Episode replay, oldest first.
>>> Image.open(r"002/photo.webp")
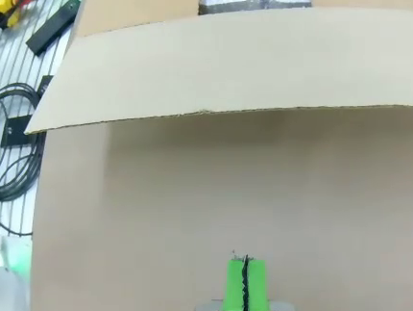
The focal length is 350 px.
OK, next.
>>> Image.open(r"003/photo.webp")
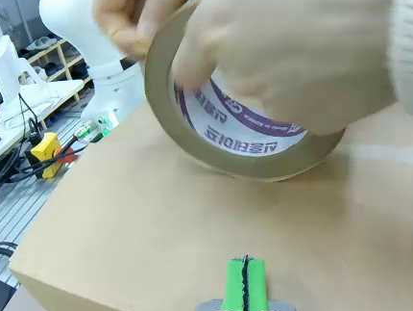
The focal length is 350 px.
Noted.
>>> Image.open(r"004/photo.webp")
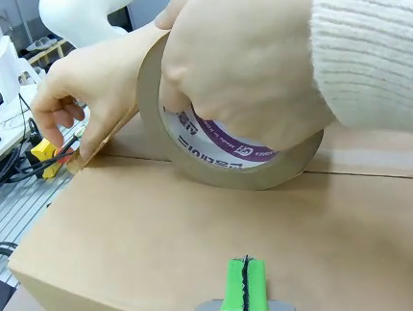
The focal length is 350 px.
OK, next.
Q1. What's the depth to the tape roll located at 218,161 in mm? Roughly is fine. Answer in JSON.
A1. {"result_mm": 219}

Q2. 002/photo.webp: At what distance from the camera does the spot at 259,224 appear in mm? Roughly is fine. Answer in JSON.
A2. {"result_mm": 323}

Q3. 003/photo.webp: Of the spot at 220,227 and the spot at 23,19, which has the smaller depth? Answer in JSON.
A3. {"result": "spot at 220,227"}

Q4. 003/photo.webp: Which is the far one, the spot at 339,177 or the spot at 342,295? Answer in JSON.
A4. {"result": "spot at 339,177"}

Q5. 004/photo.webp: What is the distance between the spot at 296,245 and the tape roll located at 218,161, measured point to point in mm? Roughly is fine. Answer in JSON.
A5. {"result_mm": 78}

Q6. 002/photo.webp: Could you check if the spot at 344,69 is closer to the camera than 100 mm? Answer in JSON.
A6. {"result": false}

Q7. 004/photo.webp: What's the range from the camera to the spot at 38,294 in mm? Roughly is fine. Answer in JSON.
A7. {"result_mm": 211}

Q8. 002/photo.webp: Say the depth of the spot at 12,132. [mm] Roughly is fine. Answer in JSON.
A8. {"result_mm": 603}

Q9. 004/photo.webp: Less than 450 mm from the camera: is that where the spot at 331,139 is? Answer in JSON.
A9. {"result": true}

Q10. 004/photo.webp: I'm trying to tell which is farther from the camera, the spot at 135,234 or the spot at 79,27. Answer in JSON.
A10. {"result": "spot at 79,27"}

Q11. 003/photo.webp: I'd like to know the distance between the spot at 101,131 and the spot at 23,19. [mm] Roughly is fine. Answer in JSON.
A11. {"result_mm": 3062}

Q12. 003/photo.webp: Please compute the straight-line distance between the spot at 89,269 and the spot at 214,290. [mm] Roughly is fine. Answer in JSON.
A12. {"result_mm": 81}

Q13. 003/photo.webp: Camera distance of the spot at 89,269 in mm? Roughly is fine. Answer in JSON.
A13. {"result_mm": 189}

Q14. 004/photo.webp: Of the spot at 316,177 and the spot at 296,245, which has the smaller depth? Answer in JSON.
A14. {"result": "spot at 296,245"}

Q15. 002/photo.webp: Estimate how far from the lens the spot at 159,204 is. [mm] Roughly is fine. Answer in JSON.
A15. {"result_mm": 350}

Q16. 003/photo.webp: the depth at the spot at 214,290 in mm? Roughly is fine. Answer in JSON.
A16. {"result_mm": 156}

